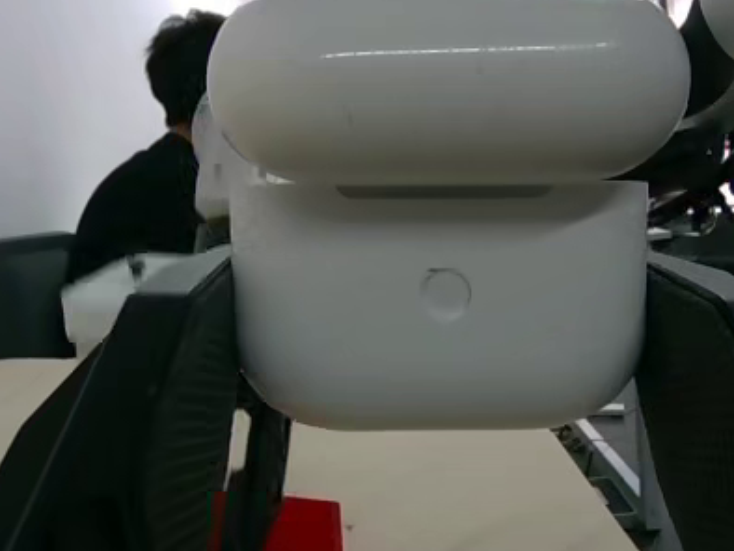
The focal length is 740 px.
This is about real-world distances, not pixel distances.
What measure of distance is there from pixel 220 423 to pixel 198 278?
1.7 cm

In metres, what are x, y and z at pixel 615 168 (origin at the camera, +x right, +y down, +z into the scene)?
(0.027, -0.012, 0.079)

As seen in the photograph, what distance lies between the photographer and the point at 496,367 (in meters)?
0.088

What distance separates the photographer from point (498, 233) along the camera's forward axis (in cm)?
8.6

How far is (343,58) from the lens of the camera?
73mm

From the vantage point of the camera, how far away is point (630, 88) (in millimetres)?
73

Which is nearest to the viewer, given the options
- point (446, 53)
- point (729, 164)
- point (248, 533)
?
point (446, 53)

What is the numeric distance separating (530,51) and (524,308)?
3.0 centimetres

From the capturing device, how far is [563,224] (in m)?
0.085

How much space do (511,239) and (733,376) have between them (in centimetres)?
2.8

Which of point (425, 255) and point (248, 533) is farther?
point (248, 533)

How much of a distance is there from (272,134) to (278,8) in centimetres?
1.3

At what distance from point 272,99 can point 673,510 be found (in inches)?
2.53

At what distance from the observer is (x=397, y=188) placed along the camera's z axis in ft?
0.284

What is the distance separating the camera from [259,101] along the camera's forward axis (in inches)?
2.96

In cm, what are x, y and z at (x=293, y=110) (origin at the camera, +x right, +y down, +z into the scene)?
(-0.8, -1.7, 7.5)

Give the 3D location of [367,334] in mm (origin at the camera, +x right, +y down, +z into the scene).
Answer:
(0, 7, 88)

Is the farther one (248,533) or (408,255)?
(248,533)

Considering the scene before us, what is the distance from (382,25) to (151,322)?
0.127 ft

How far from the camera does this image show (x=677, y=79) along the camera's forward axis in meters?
0.074

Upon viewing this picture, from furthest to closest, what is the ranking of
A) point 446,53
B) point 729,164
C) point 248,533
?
1. point 729,164
2. point 248,533
3. point 446,53

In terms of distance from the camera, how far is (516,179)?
8.0 centimetres
